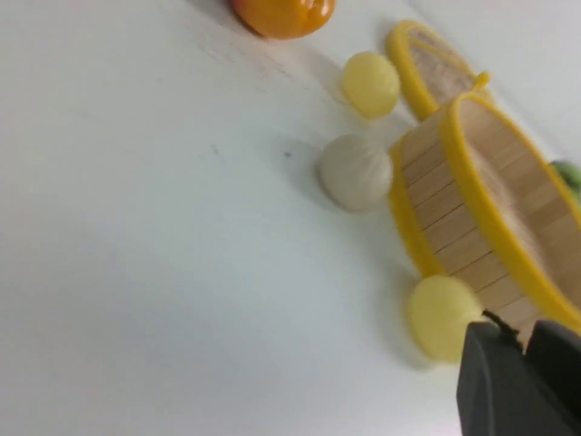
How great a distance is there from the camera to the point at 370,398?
0.283 m

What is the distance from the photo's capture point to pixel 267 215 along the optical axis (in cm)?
30.3

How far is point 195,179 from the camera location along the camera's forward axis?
0.913ft

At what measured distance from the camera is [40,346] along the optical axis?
0.182 meters

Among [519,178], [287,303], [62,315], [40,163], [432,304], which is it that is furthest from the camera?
[519,178]

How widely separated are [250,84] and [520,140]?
0.292 metres

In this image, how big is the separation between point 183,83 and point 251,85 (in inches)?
2.43

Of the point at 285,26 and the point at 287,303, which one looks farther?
the point at 285,26

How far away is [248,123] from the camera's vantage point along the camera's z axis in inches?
13.37

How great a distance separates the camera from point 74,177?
228 mm

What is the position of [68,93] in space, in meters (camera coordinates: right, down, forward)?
(-0.101, -0.057, 0.253)

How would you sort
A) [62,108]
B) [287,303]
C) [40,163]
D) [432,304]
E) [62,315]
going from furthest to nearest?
1. [432,304]
2. [287,303]
3. [62,108]
4. [40,163]
5. [62,315]

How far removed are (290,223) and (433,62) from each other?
1.216 ft

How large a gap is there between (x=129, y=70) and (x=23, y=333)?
159 millimetres

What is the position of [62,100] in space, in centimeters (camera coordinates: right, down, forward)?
(-10.2, -5.3, 24.8)

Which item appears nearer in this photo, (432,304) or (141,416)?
(141,416)

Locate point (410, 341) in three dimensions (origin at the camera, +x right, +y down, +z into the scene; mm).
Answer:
(74, 77, 337)

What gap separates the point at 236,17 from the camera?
1.335 ft

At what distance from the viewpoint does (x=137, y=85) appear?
0.288m

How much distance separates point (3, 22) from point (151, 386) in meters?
0.176

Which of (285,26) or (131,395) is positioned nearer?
(131,395)

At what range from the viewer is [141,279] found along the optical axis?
0.223 m

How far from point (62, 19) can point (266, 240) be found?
0.496 ft
